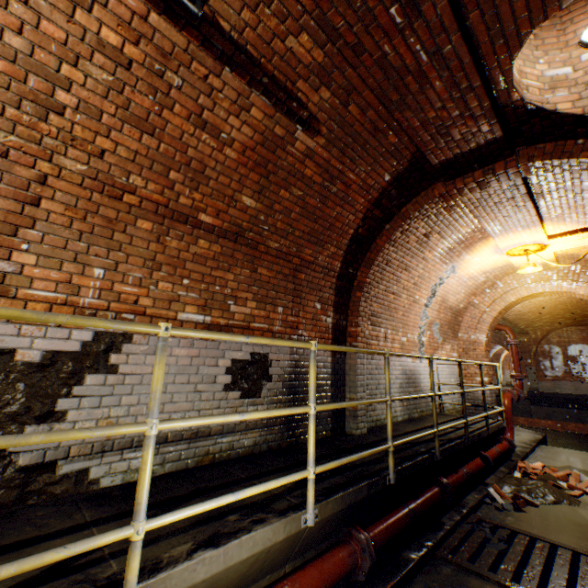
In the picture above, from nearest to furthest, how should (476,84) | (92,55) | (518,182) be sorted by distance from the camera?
(92,55) → (476,84) → (518,182)

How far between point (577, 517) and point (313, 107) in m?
6.67

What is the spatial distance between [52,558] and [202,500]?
1.26m

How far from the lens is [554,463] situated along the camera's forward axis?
6.88 m

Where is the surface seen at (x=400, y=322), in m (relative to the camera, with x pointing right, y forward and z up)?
(2.37, 6.57, -0.63)

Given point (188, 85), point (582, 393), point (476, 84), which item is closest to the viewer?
point (188, 85)

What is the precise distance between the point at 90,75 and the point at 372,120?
9.00 feet

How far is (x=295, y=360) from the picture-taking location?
4.24 m

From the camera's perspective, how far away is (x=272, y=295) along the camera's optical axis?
4.03 meters

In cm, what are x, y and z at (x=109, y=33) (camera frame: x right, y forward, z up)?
(-138, 220, 195)

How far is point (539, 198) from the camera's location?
4852 mm

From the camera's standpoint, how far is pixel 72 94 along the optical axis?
229cm

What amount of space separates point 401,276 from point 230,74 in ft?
15.7

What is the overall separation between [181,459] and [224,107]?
3.50 meters

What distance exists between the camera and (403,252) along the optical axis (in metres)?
5.75

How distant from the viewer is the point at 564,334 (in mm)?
18609

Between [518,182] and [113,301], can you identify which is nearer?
[113,301]

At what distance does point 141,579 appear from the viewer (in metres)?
1.44

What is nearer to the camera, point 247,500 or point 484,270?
point 247,500

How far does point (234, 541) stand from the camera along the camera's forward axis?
178 centimetres

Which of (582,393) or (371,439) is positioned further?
(582,393)

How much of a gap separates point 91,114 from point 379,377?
5.68 meters

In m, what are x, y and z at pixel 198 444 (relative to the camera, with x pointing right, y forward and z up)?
(-1.00, 3.10, -1.58)
